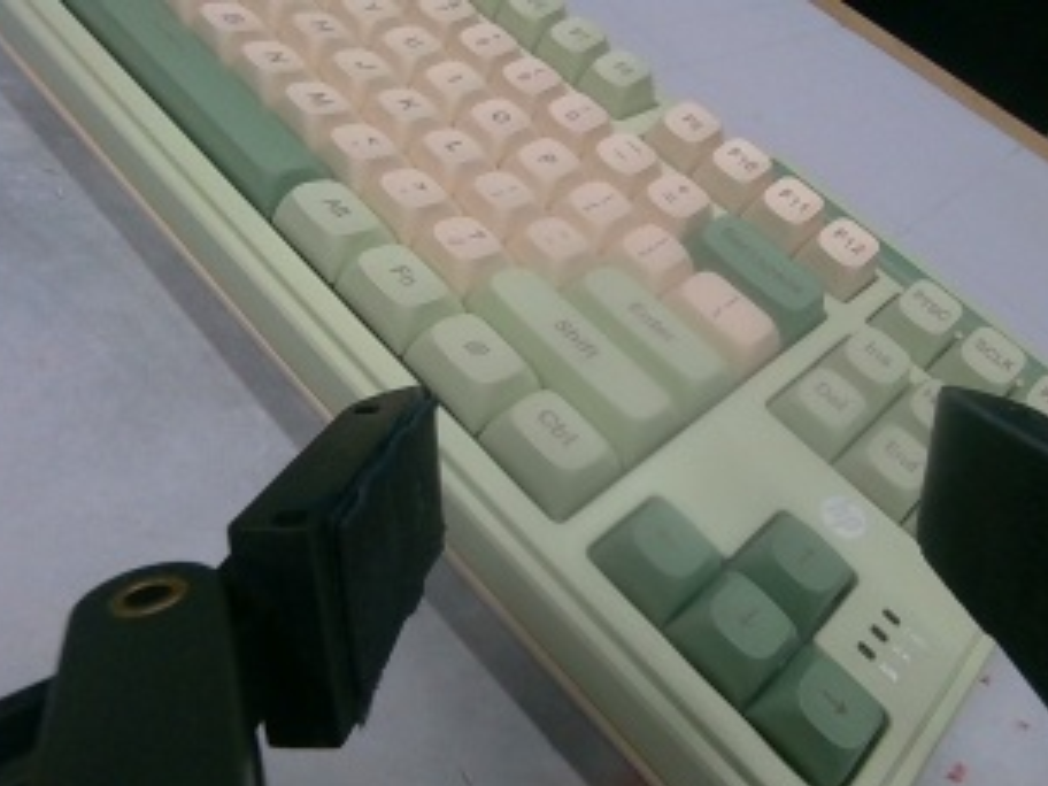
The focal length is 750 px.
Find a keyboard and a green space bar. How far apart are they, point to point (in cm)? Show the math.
Keyboard: at (487, 225), depth ≈ 17.4 cm
Green space bar: at (236, 129), depth ≈ 16.7 cm
Offset in the image plane ≈ 5.9 cm
Depth offset = 17.4 - 16.7 = 0.7 cm
Total distance = √(offset in the image plane² + depth offset²) = √(5.9² + 0.7²) = 5.9 cm
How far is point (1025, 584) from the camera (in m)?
0.078
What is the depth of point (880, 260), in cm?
21.0
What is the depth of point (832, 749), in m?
0.119
